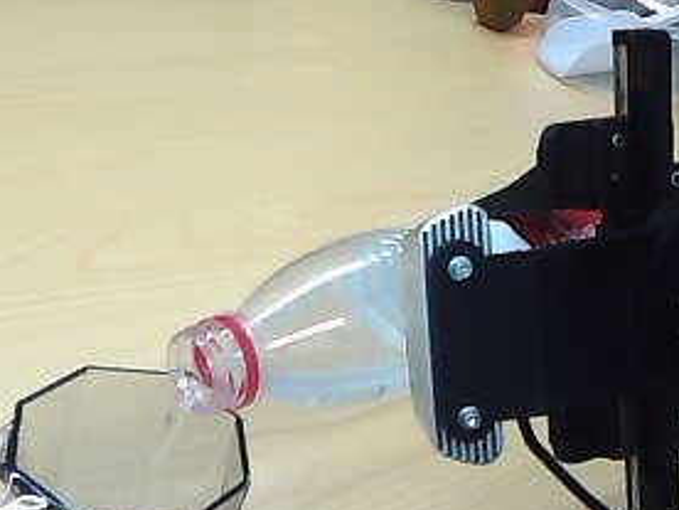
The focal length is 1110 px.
| bottle pixel | [316, 333] |
